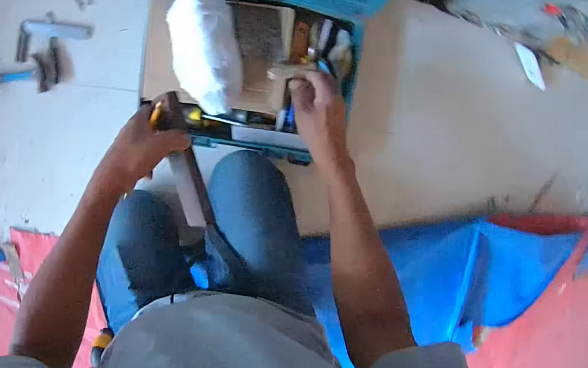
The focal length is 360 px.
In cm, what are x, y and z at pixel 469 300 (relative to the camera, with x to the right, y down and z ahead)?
(53.1, 33.6, 91.4)

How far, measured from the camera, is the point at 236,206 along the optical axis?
25.17 inches

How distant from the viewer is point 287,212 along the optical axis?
0.68 m

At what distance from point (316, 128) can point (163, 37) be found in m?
0.33

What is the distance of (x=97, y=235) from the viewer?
1.213 ft

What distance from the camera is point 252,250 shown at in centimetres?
60.2

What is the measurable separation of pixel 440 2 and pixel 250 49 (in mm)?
461

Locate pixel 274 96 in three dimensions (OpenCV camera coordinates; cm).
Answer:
(-3.4, -16.2, 64.9)

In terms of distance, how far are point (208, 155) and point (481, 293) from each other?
883 millimetres

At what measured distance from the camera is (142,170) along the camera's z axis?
394mm

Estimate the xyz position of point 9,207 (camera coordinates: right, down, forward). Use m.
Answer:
(-0.769, 0.076, 0.744)

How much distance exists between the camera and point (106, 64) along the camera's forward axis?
26.34 inches

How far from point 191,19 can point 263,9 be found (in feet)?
0.48

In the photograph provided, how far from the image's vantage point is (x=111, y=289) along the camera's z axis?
54.4 cm

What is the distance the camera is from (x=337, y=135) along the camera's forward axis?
50.5 cm

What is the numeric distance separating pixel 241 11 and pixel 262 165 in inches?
11.77

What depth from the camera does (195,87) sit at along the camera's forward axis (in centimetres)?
58.9
